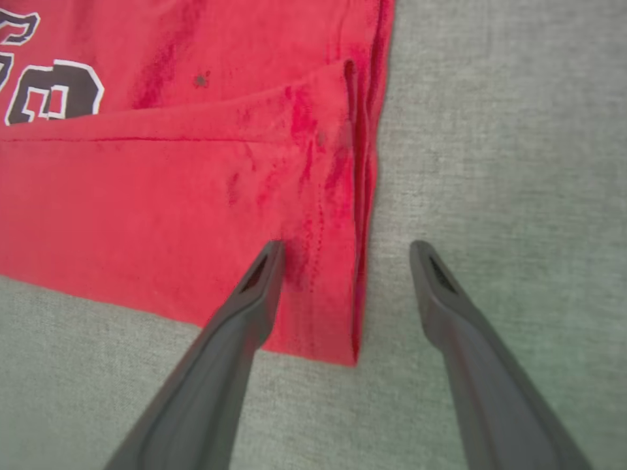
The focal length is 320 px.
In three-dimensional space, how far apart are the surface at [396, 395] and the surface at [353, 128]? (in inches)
Looks like 3.7 inches.
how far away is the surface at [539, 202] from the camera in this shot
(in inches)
3.7 inches or so.
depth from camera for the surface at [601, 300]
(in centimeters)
The surface at [601, 300] sits about 8.6 centimeters away.
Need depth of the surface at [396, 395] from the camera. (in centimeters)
That's 10.7 centimeters.
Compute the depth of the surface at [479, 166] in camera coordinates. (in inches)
Approximately 3.9 inches.
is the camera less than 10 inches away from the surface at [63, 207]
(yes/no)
yes
